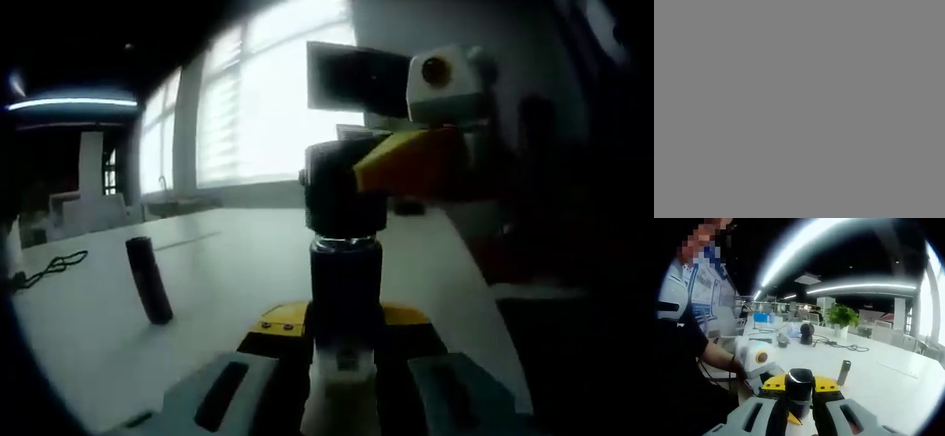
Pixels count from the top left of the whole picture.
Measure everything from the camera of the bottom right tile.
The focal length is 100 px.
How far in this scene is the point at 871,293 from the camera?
367.3 centimetres

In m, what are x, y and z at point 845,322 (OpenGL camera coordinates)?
(0.372, 0.065, -0.804)

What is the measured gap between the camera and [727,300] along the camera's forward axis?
300.2 centimetres

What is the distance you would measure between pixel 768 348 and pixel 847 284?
14.409ft

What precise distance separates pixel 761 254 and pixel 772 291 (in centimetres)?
307.0

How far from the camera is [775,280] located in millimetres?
4157

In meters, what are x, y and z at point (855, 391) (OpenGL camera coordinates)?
(0.151, -0.181, -0.208)

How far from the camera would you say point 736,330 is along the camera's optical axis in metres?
1.191

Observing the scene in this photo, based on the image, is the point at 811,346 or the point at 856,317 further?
the point at 856,317

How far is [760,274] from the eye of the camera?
330.6cm

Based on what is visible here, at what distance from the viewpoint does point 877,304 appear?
3.700 metres

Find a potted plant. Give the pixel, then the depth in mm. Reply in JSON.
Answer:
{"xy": [841, 318], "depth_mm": 804}

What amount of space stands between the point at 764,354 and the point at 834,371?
10.68 inches

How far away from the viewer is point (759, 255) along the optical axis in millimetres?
2013

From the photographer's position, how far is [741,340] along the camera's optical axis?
167mm

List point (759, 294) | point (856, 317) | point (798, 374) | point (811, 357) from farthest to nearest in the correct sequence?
point (759, 294)
point (856, 317)
point (811, 357)
point (798, 374)

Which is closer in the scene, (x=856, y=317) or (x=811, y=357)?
(x=811, y=357)

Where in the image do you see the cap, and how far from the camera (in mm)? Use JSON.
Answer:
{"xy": [799, 384], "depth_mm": 91}

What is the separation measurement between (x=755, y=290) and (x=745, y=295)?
2.150ft
